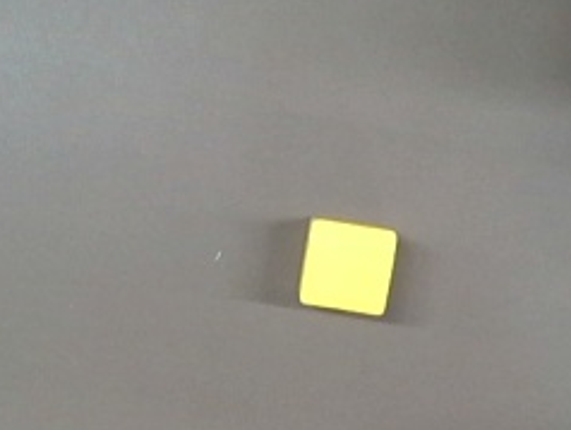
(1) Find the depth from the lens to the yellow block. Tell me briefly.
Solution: I'd say 53.6 cm.
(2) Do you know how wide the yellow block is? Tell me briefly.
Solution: Approximately 5.0 cm.
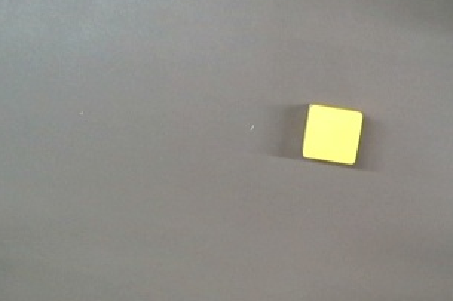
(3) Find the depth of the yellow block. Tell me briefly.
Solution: I'd say 53.7 cm.
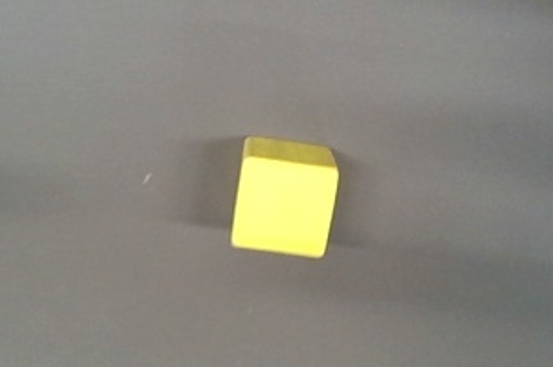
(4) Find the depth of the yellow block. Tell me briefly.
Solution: I'd say 36.2 cm.
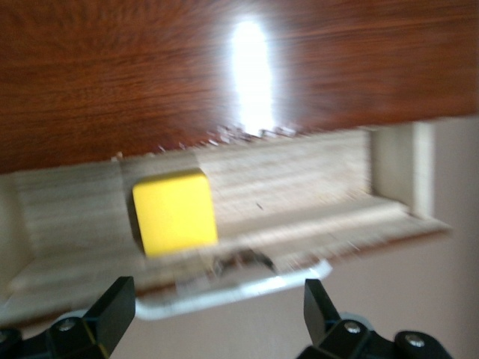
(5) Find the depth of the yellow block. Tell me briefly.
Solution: I'd say 20.7 cm.
